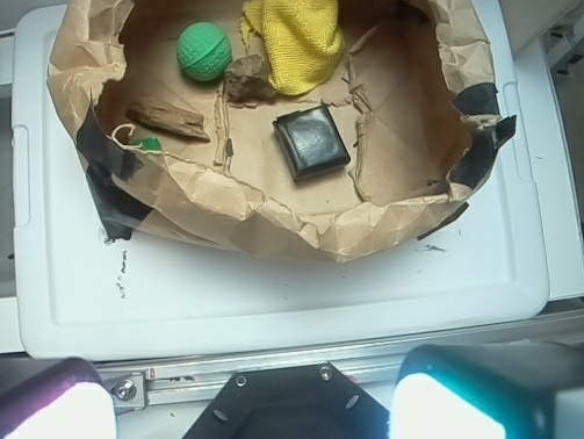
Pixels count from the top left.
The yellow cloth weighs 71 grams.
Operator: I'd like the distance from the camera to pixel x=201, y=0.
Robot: Around 29.6 centimetres.
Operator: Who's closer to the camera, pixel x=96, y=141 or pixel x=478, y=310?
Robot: Pixel x=96, y=141.
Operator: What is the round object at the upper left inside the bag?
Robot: It is a green textured ball.
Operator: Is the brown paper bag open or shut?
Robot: The brown paper bag is wide open at the top.
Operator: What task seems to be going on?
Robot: A gripper seems to be getting ready to pick up one of several small items.
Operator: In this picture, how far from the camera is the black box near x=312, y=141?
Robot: Around 27.5 centimetres.
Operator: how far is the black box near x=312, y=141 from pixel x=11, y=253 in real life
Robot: Around 24.5 centimetres.
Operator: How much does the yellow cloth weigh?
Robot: 71 grams
